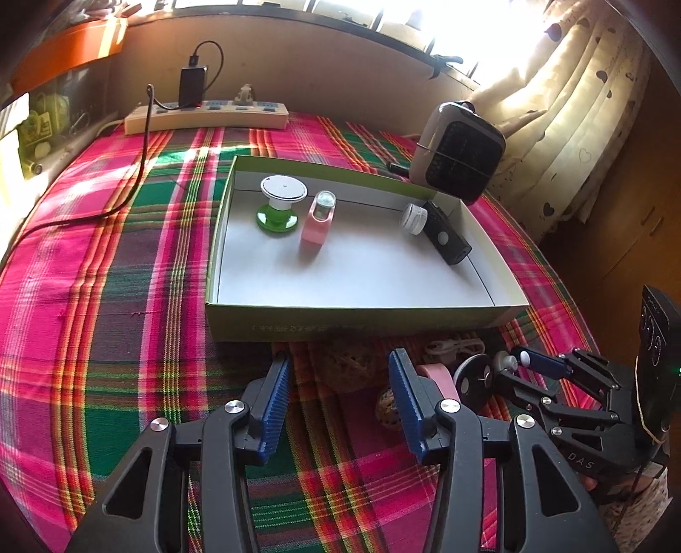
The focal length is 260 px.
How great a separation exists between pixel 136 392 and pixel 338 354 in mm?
108

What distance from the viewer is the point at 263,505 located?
8.6cm

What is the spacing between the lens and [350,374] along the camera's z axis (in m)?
0.122

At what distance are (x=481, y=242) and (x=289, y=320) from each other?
0.705ft

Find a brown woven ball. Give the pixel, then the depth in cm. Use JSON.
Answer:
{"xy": [348, 366], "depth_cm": 12.2}

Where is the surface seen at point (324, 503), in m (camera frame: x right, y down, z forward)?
(-0.008, 0.103, 0.095)

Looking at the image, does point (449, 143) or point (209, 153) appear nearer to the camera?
point (209, 153)

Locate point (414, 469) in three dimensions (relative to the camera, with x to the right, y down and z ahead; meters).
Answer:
(0.041, 0.100, 0.116)

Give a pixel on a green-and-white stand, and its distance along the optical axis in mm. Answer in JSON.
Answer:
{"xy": [278, 204], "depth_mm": 175}

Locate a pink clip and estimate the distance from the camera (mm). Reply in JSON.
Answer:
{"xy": [316, 223], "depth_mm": 179}

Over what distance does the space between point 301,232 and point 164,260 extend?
10.0cm

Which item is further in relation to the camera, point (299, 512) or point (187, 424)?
point (299, 512)

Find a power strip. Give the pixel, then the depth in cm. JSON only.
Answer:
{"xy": [206, 116], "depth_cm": 27.4}

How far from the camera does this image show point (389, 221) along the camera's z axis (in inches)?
9.67

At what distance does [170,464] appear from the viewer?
4.9 cm

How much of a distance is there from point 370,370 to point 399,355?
2.2 cm

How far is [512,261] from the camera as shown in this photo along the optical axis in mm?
306

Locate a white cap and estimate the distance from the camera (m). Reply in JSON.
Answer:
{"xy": [413, 217], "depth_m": 0.227}

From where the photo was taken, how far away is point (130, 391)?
0.094 m

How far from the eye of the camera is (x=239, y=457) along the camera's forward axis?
0.201ft

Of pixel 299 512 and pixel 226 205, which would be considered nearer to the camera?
pixel 299 512

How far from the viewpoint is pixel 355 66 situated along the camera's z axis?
0.392 metres

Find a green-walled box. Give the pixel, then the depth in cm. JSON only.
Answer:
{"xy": [348, 328], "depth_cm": 13.8}
